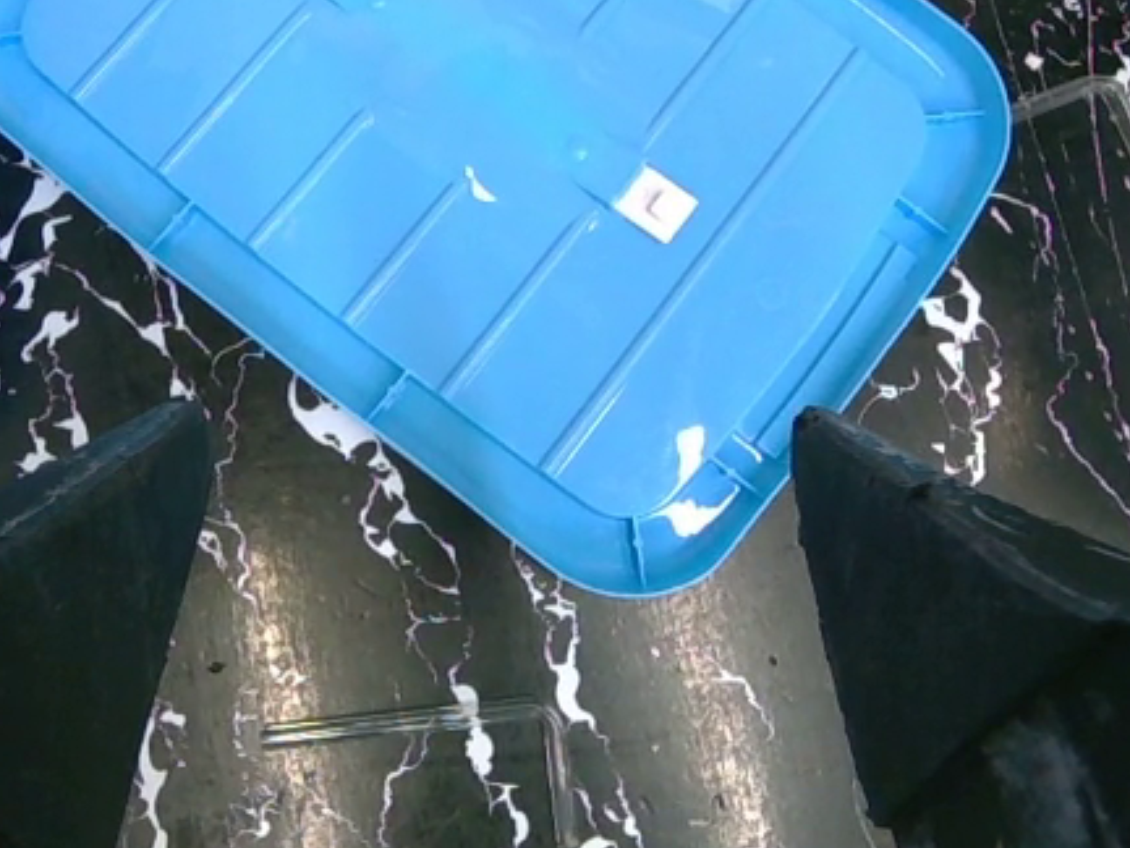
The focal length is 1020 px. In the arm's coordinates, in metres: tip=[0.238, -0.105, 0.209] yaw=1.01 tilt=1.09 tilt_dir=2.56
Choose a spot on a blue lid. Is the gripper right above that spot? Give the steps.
Blue lid: pixel (576, 160)
Where the gripper would land: (476, 482)
Offset right in the image ≈ 0.032 m
Offset up in the image ≈ 0.111 m
Image right, in the arm's axes = (cos(yaw), sin(yaw)) = (cos(1.01), sin(1.01)) = (0.532, 0.847)
Image up, in the arm's axes = (-sin(yaw), cos(yaw)) = (-0.847, 0.532)
Move = offset right × image right + offset up × image up = 0.032 × (0.532, 0.847) + 0.111 × (-0.847, 0.532) = (-0.077, 0.086) m
Goal = tip + move = (0.238, -0.105) + (-0.077, 0.086) = (0.161, -0.019) m
Distance to move = √((-0.077)² + 0.086²) = 0.115 m
Lined up (within 0.02 m)? 0.115 ≥ 0.02, so no
